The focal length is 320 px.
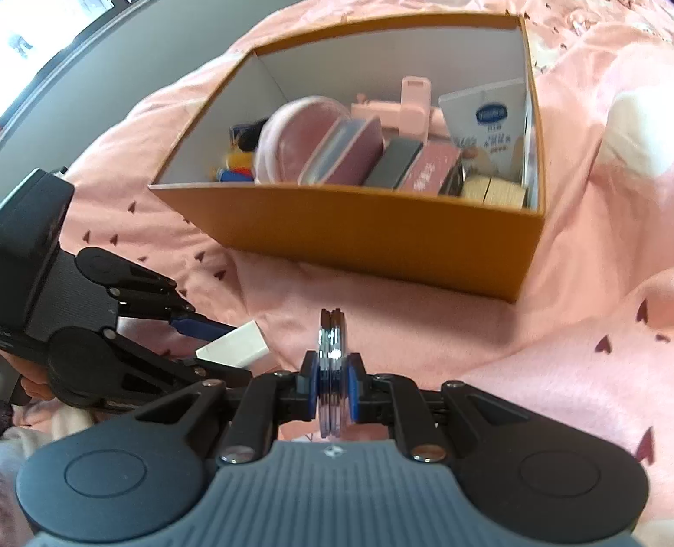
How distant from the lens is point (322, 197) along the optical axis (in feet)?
0.553

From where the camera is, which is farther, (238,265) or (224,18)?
(224,18)

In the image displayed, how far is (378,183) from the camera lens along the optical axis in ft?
0.669

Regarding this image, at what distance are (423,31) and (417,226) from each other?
214 millimetres

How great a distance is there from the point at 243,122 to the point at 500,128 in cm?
27.9

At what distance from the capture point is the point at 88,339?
0.140 m

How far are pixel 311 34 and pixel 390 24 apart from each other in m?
0.086

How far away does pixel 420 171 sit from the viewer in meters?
0.177

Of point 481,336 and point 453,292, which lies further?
point 453,292

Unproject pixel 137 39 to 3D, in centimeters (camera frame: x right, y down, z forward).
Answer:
(-92.6, -110.4, 99.7)

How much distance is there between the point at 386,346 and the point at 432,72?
0.882 feet

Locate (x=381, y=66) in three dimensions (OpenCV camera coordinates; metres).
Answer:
(0.047, -0.218, 0.288)

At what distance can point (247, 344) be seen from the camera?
8.89 inches

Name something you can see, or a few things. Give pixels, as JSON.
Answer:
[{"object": "round compact mirror", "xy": [332, 363]}]

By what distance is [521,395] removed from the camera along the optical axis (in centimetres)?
12.3

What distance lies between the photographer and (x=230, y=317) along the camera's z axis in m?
0.294

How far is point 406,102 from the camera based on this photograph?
0.271m

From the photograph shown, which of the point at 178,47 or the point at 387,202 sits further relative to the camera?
the point at 178,47
